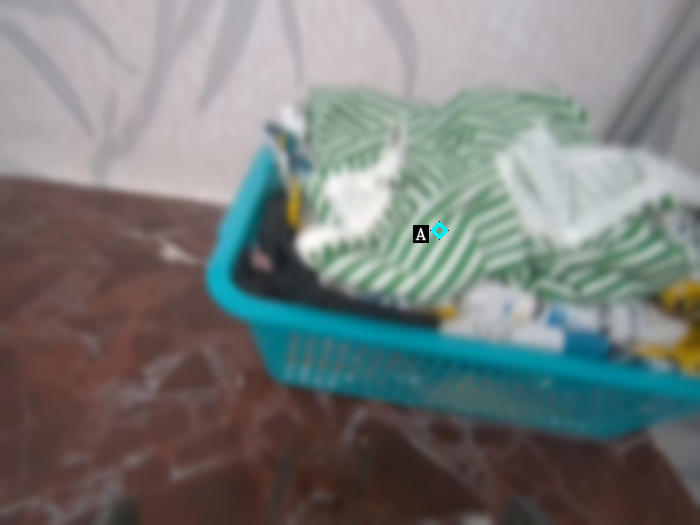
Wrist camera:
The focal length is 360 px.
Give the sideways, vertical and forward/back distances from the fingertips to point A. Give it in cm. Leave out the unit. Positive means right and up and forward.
(+7.2, +2.9, +13.9)
